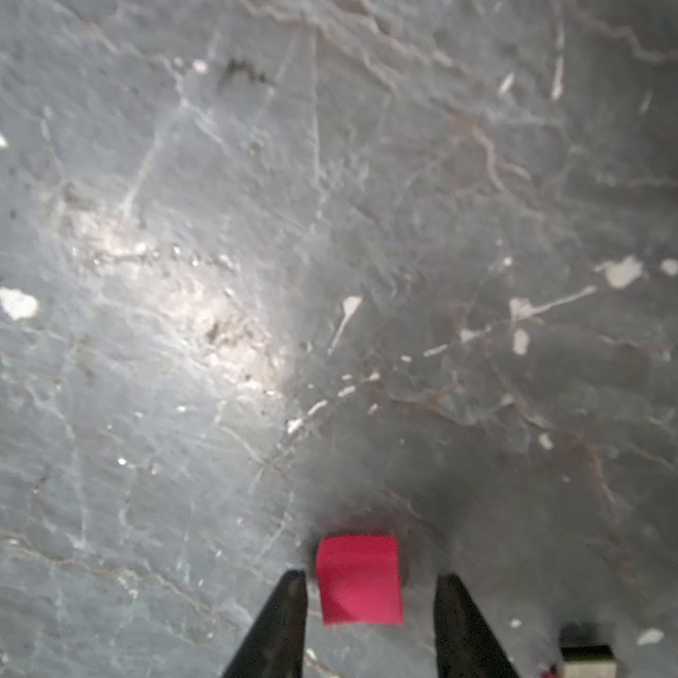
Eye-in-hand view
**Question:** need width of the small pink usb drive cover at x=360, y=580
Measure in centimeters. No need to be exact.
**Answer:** I'd estimate 2 cm.

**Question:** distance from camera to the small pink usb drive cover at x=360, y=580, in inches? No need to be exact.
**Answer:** Maybe 4 in.

